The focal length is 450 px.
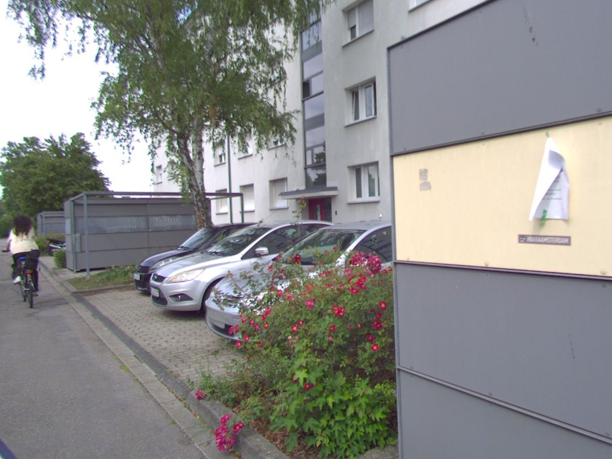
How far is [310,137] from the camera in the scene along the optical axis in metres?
18.7

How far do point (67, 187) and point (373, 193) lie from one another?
84.4 feet

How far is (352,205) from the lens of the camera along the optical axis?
15880 mm

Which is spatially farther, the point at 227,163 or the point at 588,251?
the point at 227,163

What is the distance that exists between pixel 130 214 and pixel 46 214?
64.7 ft

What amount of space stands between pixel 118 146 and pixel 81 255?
421 cm

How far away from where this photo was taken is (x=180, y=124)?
11.4 m

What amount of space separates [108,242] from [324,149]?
9.24 meters

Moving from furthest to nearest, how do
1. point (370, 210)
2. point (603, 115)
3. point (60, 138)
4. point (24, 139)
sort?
point (24, 139)
point (60, 138)
point (370, 210)
point (603, 115)

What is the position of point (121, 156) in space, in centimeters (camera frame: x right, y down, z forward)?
(-499, -194, 1268)

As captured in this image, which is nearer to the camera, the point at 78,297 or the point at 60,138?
the point at 78,297

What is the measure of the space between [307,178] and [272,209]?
2991 millimetres

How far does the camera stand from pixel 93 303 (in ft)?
30.5

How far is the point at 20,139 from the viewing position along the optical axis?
55646 millimetres

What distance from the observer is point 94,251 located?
49.5 ft

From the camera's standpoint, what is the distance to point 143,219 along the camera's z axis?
15.9 meters

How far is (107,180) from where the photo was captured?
36091 millimetres

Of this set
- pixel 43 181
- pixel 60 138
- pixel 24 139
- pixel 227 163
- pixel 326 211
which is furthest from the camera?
pixel 24 139

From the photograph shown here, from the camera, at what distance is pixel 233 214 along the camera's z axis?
81.1ft

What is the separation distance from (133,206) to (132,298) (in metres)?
6.61

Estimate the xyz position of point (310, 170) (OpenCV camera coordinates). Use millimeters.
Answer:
(223, -2425, 18708)

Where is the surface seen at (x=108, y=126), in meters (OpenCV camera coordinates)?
(-3.85, -1.98, 9.15)
